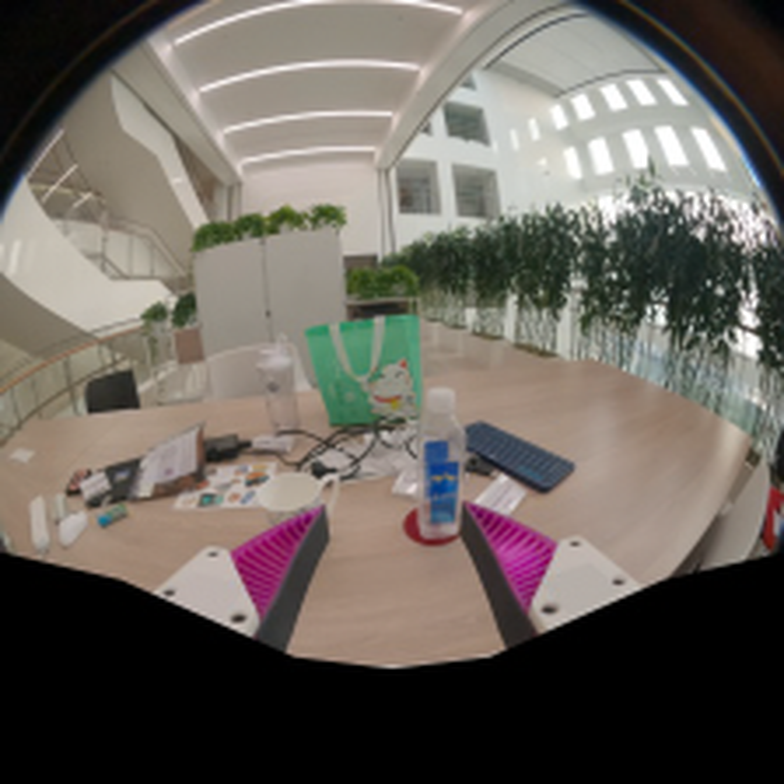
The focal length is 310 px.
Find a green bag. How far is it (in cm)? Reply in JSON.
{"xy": [369, 372], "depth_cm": 72.1}
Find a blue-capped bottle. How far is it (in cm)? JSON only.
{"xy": [442, 439], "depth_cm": 33.5}
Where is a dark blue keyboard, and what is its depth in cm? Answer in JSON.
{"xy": [523, 460], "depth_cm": 54.8}
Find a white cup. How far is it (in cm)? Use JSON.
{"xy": [285, 495], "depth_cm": 36.2}
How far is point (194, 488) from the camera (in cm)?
50.1
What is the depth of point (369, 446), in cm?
64.9
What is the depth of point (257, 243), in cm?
254.9
